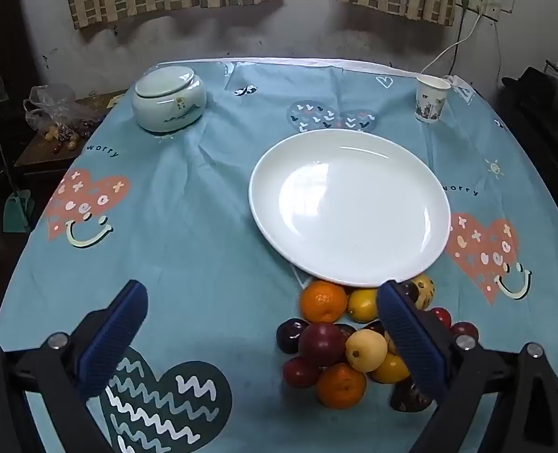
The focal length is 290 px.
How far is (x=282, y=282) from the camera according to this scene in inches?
11.79

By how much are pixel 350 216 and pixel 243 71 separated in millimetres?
430

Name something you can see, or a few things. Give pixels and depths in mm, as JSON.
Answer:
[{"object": "paper cup", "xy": [431, 99], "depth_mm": 442}, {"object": "pale green ceramic jar", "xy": [169, 99], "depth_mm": 397}]

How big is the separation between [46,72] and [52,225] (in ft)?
4.36

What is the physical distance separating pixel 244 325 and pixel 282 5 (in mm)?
1070

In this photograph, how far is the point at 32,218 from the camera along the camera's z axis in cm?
122.5

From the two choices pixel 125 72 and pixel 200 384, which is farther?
pixel 125 72

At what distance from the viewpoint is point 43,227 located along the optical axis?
1.020ft

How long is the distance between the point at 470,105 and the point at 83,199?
80.6cm

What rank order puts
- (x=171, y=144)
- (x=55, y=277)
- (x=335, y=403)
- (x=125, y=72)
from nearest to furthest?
1. (x=335, y=403)
2. (x=55, y=277)
3. (x=171, y=144)
4. (x=125, y=72)

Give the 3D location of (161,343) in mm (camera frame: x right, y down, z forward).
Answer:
(-116, 121, 254)

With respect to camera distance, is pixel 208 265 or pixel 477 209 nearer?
pixel 208 265

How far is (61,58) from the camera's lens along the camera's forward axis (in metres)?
0.90

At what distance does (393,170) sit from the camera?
0.39 m

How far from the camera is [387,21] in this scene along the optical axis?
84.1 centimetres

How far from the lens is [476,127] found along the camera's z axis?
47.3 centimetres

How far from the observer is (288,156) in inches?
15.20

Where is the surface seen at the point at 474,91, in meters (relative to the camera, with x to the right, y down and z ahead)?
(0.533, -0.343, 0.565)
